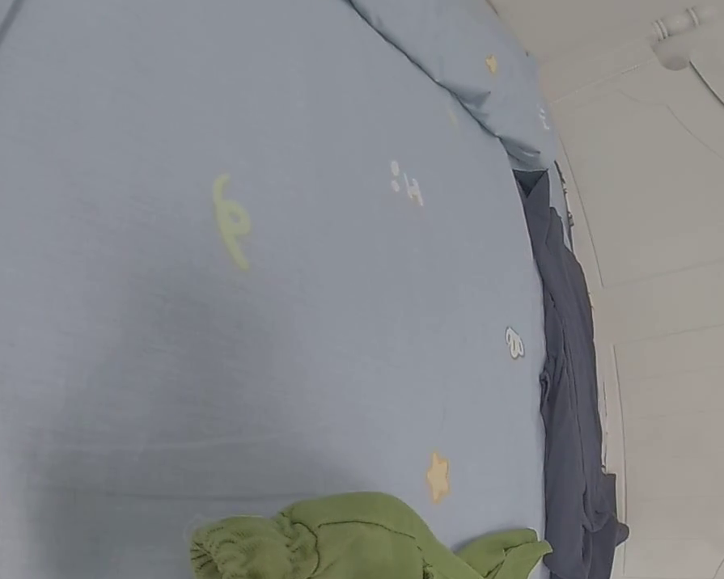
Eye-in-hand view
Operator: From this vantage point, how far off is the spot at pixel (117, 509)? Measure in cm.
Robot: 12.1 centimetres.
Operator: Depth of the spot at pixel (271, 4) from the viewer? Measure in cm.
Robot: 31.8 centimetres.
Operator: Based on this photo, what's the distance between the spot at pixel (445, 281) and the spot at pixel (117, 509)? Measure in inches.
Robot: 12.5 inches.
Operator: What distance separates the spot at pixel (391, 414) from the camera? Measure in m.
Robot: 0.267 metres.
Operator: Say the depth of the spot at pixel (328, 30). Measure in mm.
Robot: 375 millimetres.
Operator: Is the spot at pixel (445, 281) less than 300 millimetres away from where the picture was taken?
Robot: No.
